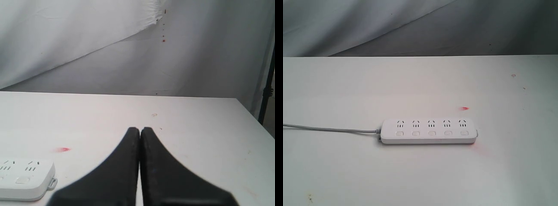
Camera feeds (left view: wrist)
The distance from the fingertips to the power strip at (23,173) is 0.31 metres.
